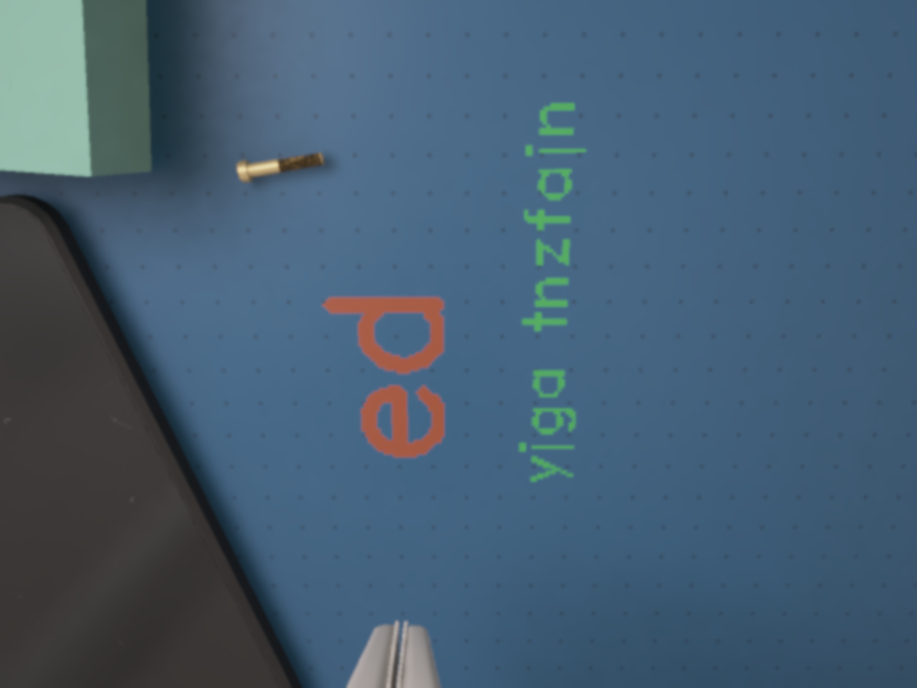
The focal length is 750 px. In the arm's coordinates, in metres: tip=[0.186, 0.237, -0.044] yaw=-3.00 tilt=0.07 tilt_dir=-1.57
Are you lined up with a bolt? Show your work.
Bolt: pixel (277, 165)
Going straight down, the gripper lands at: (415, 527)
Offset right in the picture ~ -0.030 m
Offset up in the picture ~ 0.086 m
Picture right, in the arm's axes = (cos(yaw), sin(yaw)) = (cos(-3.00), sin(-3.00)) = (-0.990, -0.141)
Picture up, in the arm's axes = (-sin(yaw), cos(yaw)) = (0.141, -0.990)
Move = offset right * picture right + offset up * picture up = -0.030 * (-0.990, -0.141) + 0.086 * (0.141, -0.990) = (0.042, -0.081) m
Target = tip + move = (0.186, 0.237) + (0.042, -0.081) = (0.228, 0.156) m
Distance to move = sqrt(0.042**2 + (-0.081)**2) = 0.091 m
Lined up (within 0.02 m)? 0.091 >= 0.02, so no
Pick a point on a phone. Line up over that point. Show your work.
Phone: pixel (103, 499)
Going straight down, the gripper lands at: (415, 527)
Offset right in the picture ~ -0.072 m
Offset up in the picture ~ 0.010 m
Picture right, in the arm's axes = (cos(yaw), sin(yaw)) = (cos(-3.00), sin(-3.00)) = (-0.990, -0.141)
Picture up, in the arm's axes = (-sin(yaw), cos(yaw)) = (0.141, -0.990)
Move = offset right * picture right + offset up * picture up = -0.072 * (-0.990, -0.141) + 0.010 * (0.141, -0.990) = (0.073, 0.000) m
Target = tip + move = (0.186, 0.237) + (0.073, 0.000) = (0.259, 0.237) m
Distance to move = sqrt(0.073**2 + 0.000**2) = 0.073 m
Already lined up (within 0.02 m)? 0.073 >= 0.02, so no
